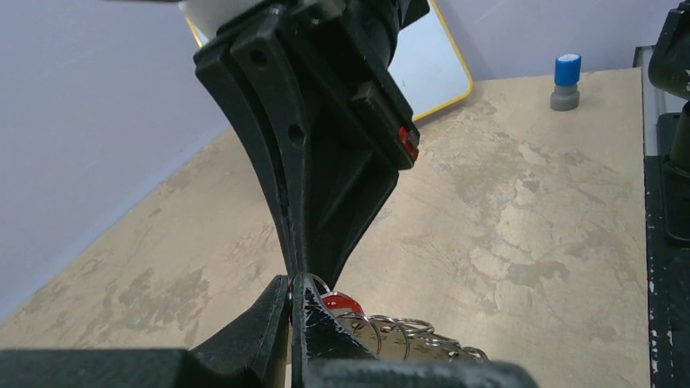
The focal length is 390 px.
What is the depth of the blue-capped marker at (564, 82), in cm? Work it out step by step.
Actual span ≈ 6.8 cm
Edge pixels: (564, 110), (566, 54)
Span in the image = √((566 - 564)² + (110 - 54)²) = 56 px
Distance from the camera = focal length × actual span / span in the image = 390 × 6.8 / 56 = 47.4 cm
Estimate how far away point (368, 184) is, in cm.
19.8
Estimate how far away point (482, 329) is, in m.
0.31
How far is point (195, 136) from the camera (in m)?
0.81
